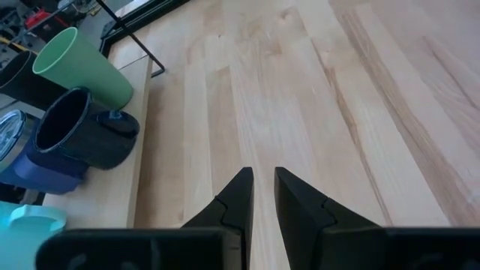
Operator: What distance separates the black mug at x=87, y=132 from the camera (centimeters)?
Robot: 30.5cm
Operator: What distance separates the handle at x=117, y=121 from the camera (centimeters)?
Robot: 31.6cm
Operator: What distance separates the green cup from the camera (centimeters)?
Robot: 33.0cm
Operator: Should the end effector go left or right so it's aligned with the green cup?
Robot: left
Operator: Left of the end effector or right of it, where's the handle at x=117, y=121?
Robot: left
